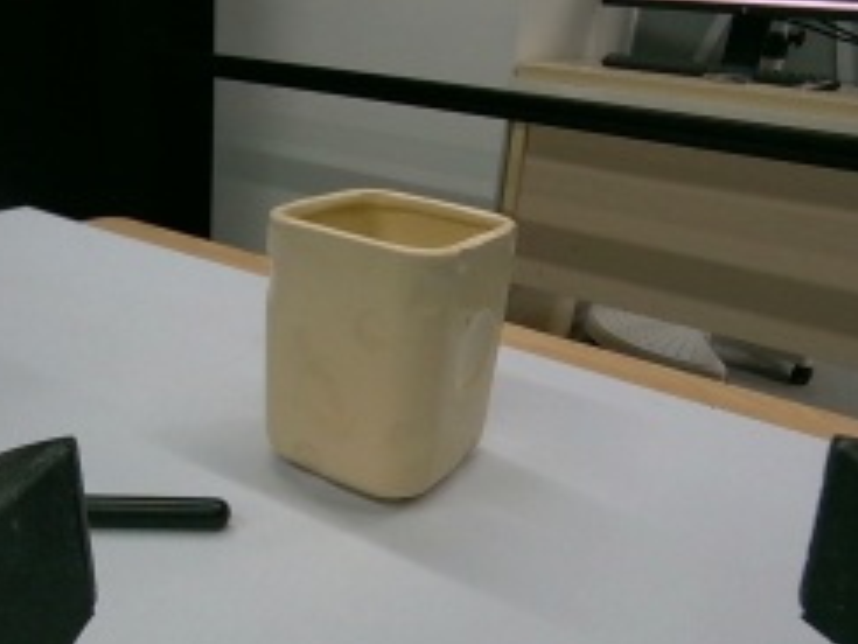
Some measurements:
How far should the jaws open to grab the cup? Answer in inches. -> 3.7
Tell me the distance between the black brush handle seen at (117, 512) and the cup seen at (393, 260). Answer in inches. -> 5.4
